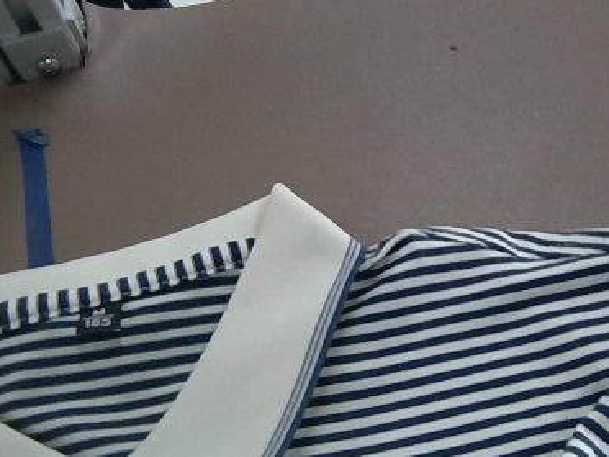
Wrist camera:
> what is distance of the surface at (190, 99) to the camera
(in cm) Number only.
34.2
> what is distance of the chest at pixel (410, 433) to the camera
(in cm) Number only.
23.0
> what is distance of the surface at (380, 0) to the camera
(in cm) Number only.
36.2
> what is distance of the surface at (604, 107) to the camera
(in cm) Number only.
30.3
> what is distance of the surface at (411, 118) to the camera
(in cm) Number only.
31.5
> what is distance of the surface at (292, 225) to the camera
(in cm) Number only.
26.6
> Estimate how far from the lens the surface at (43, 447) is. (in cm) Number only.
24.3
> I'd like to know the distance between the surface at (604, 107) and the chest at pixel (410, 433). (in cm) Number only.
16.1
